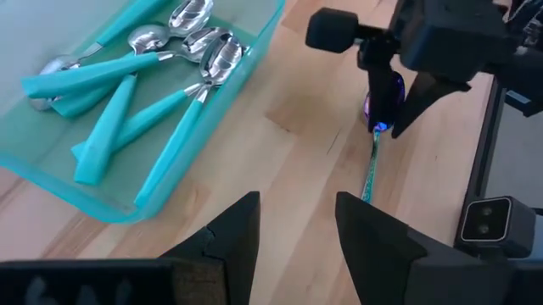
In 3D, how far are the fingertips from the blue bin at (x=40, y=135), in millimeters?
259 mm.
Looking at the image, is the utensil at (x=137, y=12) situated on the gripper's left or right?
Left, that's it.
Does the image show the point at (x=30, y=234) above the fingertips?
No.
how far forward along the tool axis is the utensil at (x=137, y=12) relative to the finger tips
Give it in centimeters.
Approximately 22.7 cm.
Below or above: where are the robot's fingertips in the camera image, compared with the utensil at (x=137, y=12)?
The robot's fingertips appear below the utensil at (x=137, y=12) in the camera image.
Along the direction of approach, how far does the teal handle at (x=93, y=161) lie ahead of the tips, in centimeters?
Around 10.8 cm to go.
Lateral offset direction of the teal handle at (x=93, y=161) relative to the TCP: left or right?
I'd say left.
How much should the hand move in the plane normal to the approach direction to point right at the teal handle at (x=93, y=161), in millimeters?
It's 156 mm left and 25 mm down in the gripper's frame.
